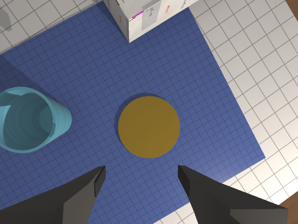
the cup vertical offset from gripper line, gripper frame: Up 4 cm
fingertip-to-cup lateral offset: Left 15 cm
gripper advance needed to reach the cup: 7 cm
